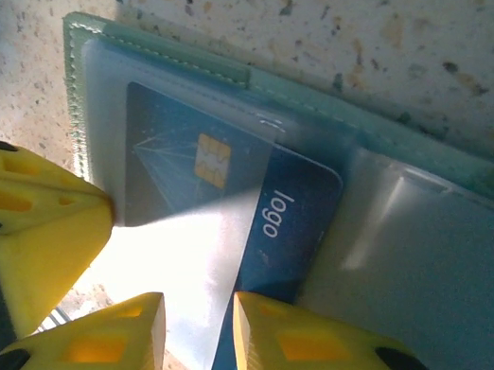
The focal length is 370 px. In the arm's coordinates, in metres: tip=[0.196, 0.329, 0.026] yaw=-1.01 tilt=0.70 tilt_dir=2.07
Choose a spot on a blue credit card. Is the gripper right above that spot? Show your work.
Blue credit card: at (190, 160)
Where the gripper would land: (216, 295)
Offset right in the image ~ -0.007 m
Offset up in the image ~ 0.038 m
Image right, in the arm's axes = (cos(yaw), sin(yaw)) = (cos(-1.01), sin(-1.01)) = (0.532, -0.847)
Image up, in the arm's axes = (-sin(yaw), cos(yaw)) = (0.847, 0.532)
Move = offset right * image right + offset up * image up = -0.007 * (0.532, -0.847) + 0.038 * (0.847, 0.532) = (0.028, 0.026) m
New position = tip + move = (0.196, 0.329) + (0.028, 0.026) = (0.224, 0.355) m
Distance to move = sqrt(0.028**2 + 0.026**2) = 0.038 m
Lined up (within 0.02 m)? 0.038 >= 0.02, so no
